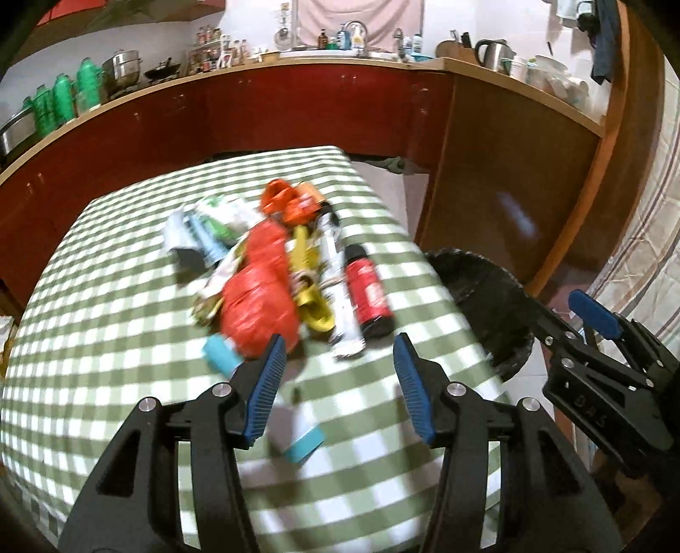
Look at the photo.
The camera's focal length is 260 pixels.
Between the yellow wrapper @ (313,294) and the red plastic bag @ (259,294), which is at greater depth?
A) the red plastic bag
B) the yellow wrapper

B

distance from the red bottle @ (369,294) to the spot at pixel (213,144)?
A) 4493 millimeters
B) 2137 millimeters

B

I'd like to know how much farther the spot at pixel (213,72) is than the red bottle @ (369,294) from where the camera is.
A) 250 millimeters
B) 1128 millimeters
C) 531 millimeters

B

